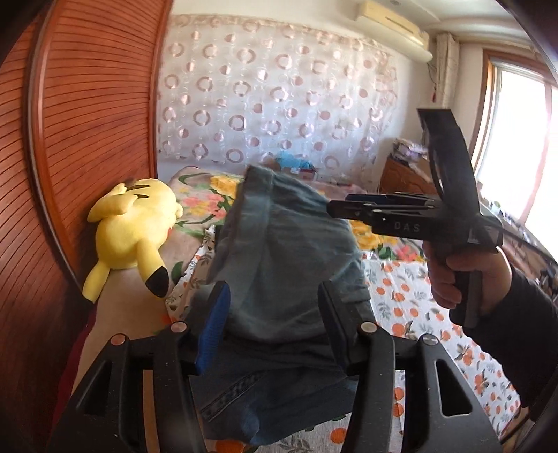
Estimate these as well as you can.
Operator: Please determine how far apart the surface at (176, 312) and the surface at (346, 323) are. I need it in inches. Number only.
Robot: 18.8
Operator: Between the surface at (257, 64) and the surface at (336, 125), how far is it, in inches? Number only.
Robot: 35.7
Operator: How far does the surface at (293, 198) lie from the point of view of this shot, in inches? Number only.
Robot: 9.1
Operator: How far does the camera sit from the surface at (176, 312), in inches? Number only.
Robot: 17.9
